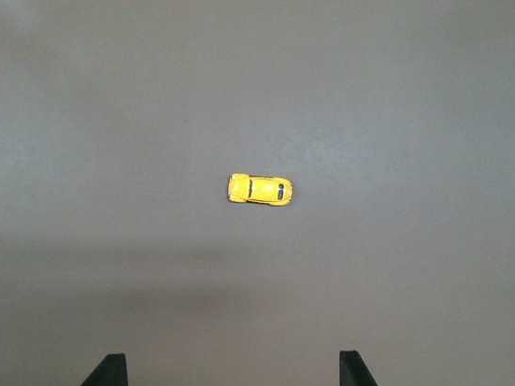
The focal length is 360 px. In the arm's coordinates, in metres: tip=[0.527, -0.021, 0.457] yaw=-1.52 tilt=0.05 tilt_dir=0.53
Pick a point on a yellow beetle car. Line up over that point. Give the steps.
Yellow beetle car: pixel (247, 189)
Spot straight below the gripper: (255, 240)
Gap right in the image ≈ -0.012 m
Gap up in the image ≈ 0.087 m
Image right, in the arm's axes = (cos(yaw), sin(yaw)) = (cos(-1.52), sin(-1.52)) = (0.051, -0.999)
Image up, in the arm's axes = (-sin(yaw), cos(yaw)) = (0.999, 0.051)
Move = gap right × image right + gap up × image up = -0.012 × (0.051, -0.999) + 0.087 × (0.999, 0.051) = (0.086, 0.016) m
Goal = tip + move = (0.527, -0.021) + (0.086, 0.016) = (0.613, -0.005) m
Length of the move = √(0.086² + 0.016²) = 0.087 m
Lined up before moving (within 0.02 m)? 0.087 ≥ 0.02, so no
